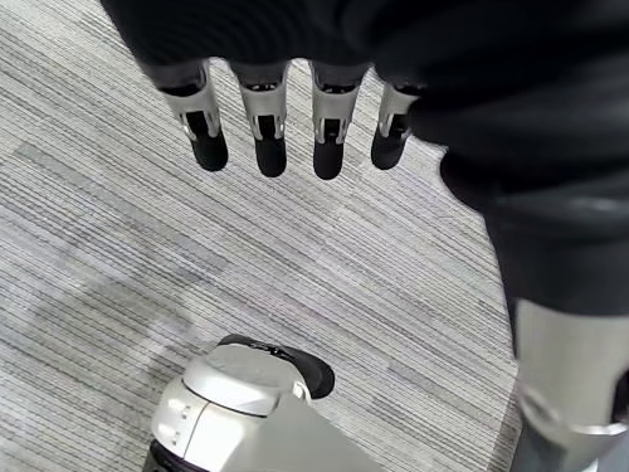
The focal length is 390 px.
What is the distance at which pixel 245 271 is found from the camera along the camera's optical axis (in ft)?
2.060

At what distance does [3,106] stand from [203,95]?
640 mm

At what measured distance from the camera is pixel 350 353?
638 mm

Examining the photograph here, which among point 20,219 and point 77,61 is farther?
point 77,61

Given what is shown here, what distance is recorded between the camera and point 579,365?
63 mm

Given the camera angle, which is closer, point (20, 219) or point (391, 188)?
point (20, 219)

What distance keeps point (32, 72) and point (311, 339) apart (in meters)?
0.593

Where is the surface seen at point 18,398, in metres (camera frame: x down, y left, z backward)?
(0.212, 0.385, -0.511)

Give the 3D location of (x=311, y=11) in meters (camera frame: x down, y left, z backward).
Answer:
(-0.036, 0.000, -0.067)

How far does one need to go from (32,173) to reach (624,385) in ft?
2.316

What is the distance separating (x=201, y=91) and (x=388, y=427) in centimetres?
62.6

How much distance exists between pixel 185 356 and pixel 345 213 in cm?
35.2

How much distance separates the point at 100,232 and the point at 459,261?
0.612 metres

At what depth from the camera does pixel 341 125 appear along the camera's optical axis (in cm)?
15.8

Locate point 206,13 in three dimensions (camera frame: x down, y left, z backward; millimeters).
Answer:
(-40, 19, -73)

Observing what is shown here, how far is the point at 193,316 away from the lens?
0.591m

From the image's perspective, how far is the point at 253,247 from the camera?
2.106 ft

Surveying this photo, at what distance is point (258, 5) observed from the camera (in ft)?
0.228

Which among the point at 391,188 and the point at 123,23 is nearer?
the point at 123,23

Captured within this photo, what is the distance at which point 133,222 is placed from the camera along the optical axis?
1.981 feet

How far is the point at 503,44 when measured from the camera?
41mm

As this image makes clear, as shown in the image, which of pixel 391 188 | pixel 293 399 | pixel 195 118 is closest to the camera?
pixel 195 118

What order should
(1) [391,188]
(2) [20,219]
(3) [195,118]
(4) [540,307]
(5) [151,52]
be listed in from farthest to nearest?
(1) [391,188], (2) [20,219], (3) [195,118], (5) [151,52], (4) [540,307]
